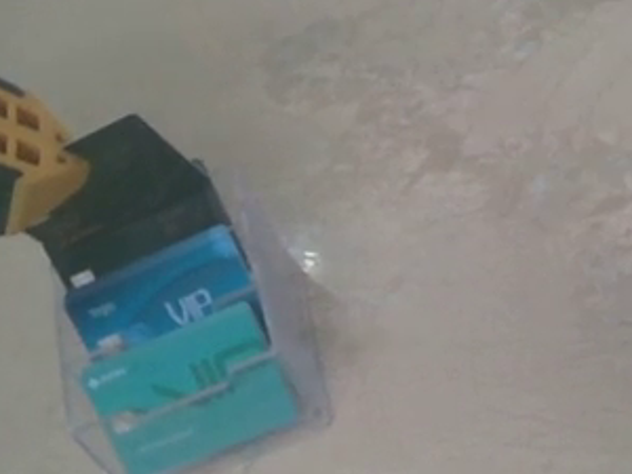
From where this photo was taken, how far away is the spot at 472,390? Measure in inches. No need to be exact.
14 in
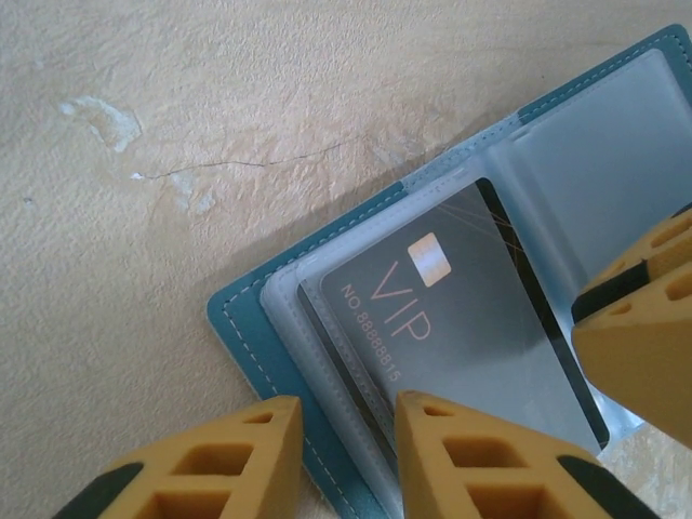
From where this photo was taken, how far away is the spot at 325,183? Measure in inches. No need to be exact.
4 in
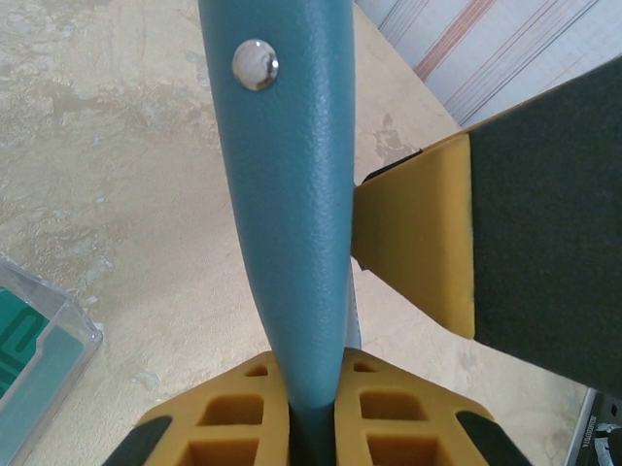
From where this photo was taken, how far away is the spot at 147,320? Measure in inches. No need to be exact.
9 in
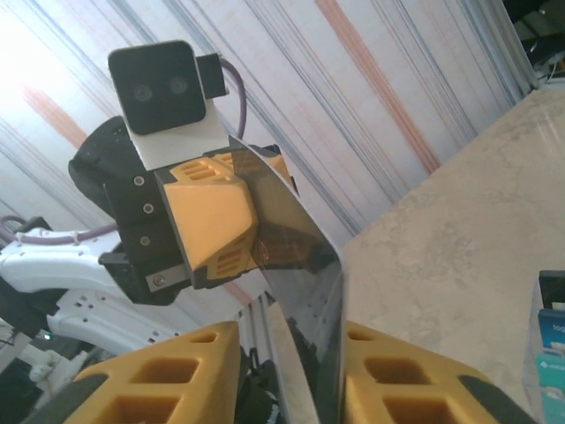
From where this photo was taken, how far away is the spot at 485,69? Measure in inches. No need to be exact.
29 in
